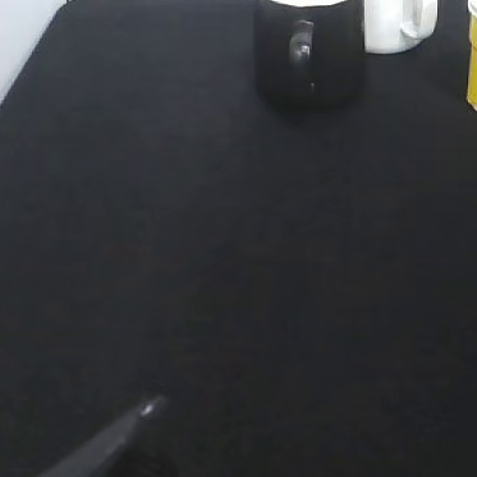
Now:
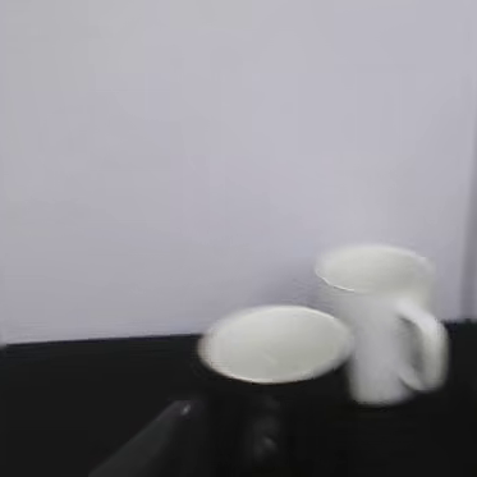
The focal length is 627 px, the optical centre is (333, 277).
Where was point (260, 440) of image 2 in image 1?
[299, 47]
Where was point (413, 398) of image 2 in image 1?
[410, 47]
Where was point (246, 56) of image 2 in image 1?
out of view
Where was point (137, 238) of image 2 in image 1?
out of view
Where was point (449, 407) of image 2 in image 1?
[437, 55]
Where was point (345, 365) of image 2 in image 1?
[360, 2]
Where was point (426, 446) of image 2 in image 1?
[416, 78]
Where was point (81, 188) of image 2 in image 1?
out of view
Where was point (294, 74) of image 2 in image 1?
out of view
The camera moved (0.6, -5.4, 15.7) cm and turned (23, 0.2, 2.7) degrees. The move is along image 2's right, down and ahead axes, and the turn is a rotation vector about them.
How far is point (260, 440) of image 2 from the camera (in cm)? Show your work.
Match in image 1: (299, 47)
Lens distortion: small
Corrected for the turn = (299, 47) rotated by (-23, -0.2, -2.7) degrees = (294, 310)
Disparity in y = 310 - 440 = -130 px
Pixels from centre = 310 - 277 = 33 px
Depth = (focal length · move down - pixels from centre · move ahead) / disparity = (627 · (-5.4) - 33 · 15.7) / (-130) = (-3385.8 - 518.1) / (-130) = -3903.9 / (-130) = 30.0 cm
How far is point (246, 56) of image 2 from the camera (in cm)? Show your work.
Match in image 1: out of view, so can't triangulate
Depth ≈ 45.6 cm
